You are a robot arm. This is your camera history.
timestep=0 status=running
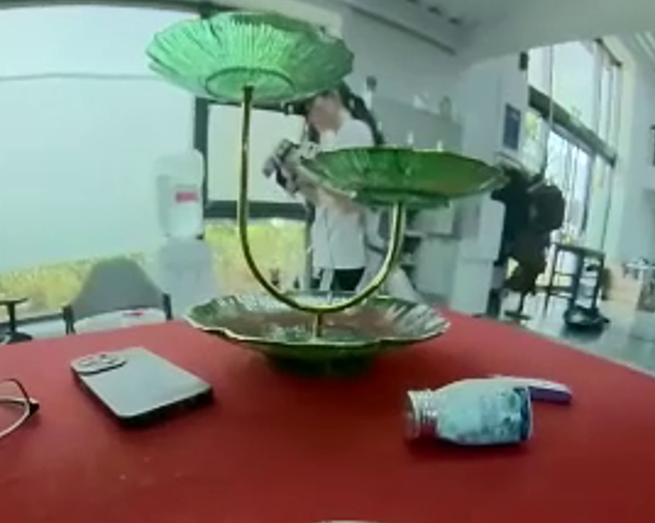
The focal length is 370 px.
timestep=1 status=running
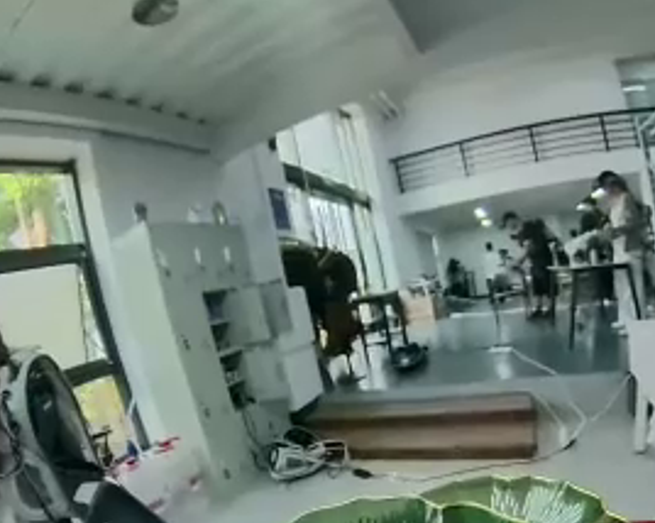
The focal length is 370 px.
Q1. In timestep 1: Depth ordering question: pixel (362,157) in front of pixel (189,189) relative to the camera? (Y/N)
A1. N.

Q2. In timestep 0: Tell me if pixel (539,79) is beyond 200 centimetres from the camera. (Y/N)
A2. Y.

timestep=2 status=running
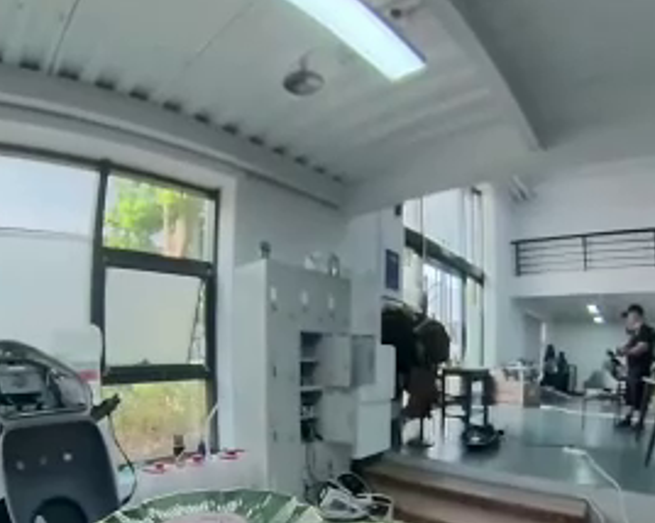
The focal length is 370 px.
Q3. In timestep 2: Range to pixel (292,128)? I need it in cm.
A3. 301.5 centimetres, roughly.

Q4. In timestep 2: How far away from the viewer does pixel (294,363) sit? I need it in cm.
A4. I'd estimate 263.5 centimetres.

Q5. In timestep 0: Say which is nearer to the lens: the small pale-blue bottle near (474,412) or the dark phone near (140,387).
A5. The small pale-blue bottle, it seems.

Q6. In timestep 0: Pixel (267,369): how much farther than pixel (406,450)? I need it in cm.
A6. Roughly 13.0 centimetres.

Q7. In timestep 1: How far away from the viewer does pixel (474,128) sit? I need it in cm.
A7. 589.9 centimetres from the camera.

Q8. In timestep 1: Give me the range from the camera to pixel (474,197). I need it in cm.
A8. Around 553.9 centimetres.

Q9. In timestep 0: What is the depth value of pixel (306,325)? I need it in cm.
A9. Its depth is about 39.3 centimetres.

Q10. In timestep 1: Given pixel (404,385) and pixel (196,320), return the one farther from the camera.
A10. Pixel (404,385) is deeper.

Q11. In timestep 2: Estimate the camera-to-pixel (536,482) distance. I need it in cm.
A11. Close to 210.9 centimetres.

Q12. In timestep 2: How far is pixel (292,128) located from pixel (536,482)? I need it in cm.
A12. They're about 328.3 centimetres apart.

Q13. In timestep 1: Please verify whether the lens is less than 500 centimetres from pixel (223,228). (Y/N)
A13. Y.

